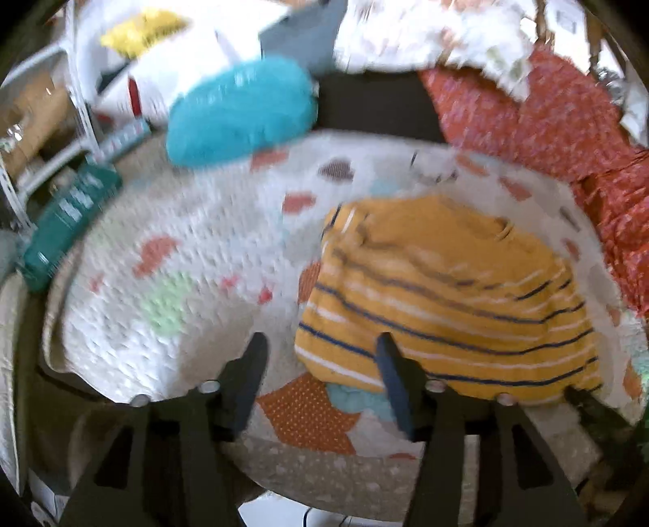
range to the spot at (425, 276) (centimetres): 24.4
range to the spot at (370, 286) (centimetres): 24.4
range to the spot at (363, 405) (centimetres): 20.4
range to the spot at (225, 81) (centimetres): 40.4
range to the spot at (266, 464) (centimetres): 18.8
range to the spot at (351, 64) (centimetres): 37.8
